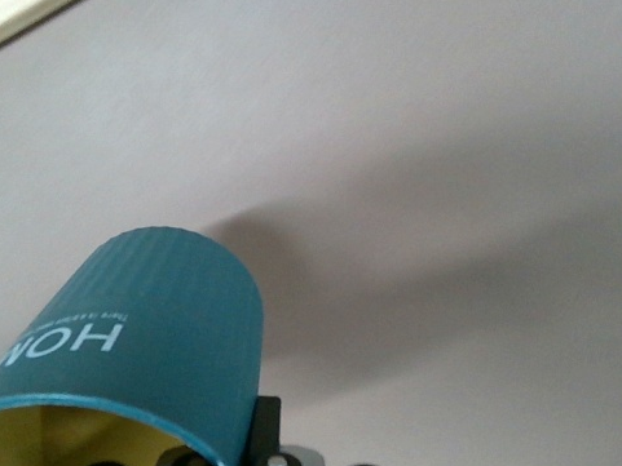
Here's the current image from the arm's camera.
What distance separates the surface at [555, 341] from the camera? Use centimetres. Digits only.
27.0
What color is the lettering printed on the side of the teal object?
white
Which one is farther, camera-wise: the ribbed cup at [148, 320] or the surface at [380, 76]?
surface at [380, 76]
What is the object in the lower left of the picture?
a teal cup
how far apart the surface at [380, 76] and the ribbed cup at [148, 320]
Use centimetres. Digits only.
17.0
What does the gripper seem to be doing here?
holding a cup
